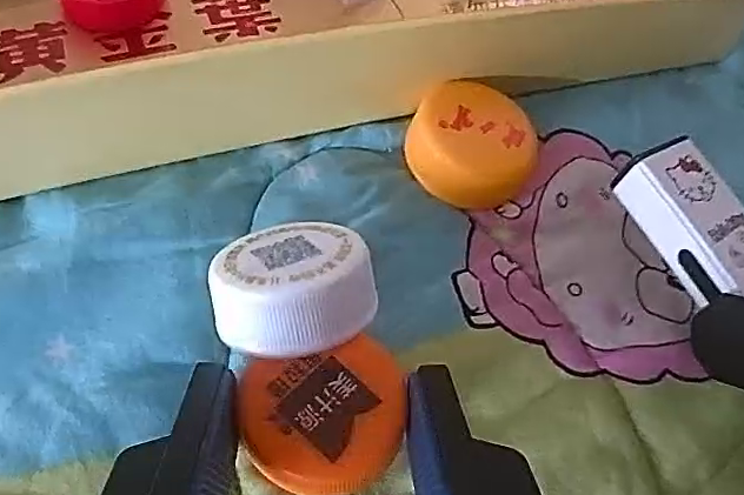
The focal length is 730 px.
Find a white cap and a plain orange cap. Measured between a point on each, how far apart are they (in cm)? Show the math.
White cap: pixel (291, 286), depth ≈ 12.1 cm
Plain orange cap: pixel (469, 141), depth ≈ 16.1 cm
Difference in the image plane ≈ 4.7 cm
Depth difference = 16.1 − 12.1 = 4.0 cm
Total distance = √(difference in the image plane² + depth difference²) = √(4.7² + 4.0²) = 6.2 cm
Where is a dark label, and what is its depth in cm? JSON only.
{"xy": [320, 421], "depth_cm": 11.7}
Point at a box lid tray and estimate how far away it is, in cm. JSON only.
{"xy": [151, 141], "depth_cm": 15.0}
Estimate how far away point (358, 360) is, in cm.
12.3
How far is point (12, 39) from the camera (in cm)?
17.3
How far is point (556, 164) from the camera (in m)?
0.175
